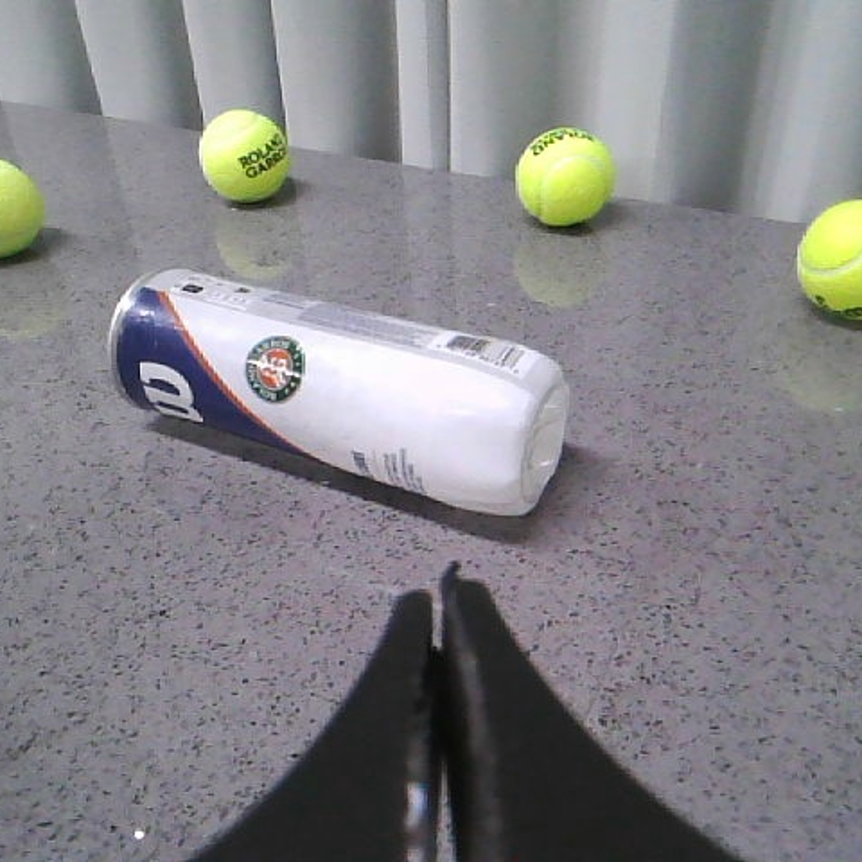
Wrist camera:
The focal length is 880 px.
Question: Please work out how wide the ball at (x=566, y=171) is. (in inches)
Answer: Approx. 2.7 inches.

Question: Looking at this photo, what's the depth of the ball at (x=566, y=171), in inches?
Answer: Approx. 23.6 inches.

